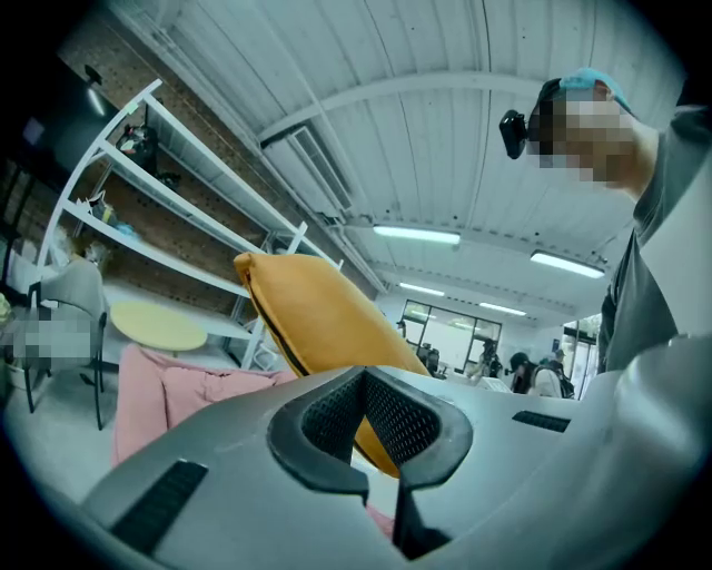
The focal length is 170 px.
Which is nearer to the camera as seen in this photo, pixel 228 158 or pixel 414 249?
pixel 228 158

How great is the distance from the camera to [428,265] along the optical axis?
3.900 meters

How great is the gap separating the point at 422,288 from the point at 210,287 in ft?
15.290

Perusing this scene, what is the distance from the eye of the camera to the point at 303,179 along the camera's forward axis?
2019 millimetres

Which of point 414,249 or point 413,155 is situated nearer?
point 413,155

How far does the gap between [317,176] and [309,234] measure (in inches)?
47.65

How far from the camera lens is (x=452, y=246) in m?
2.819

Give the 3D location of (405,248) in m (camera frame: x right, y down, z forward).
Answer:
(0.932, -0.777, 3.562)

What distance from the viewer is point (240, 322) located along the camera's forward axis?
6.493ft

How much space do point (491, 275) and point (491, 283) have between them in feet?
1.397

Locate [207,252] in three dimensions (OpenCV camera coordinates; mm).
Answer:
(-1793, -374, 1521)

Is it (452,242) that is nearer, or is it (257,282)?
(257,282)

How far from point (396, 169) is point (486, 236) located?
1609 millimetres

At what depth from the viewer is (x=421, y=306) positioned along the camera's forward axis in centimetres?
572.5

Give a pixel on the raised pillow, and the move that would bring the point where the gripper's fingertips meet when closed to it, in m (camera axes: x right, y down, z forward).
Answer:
(322, 317), offset (-0.056, -0.014, 0.082)

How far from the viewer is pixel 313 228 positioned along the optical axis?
3.014 m

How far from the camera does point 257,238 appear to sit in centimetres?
206.8

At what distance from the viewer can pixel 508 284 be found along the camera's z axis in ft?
10.298
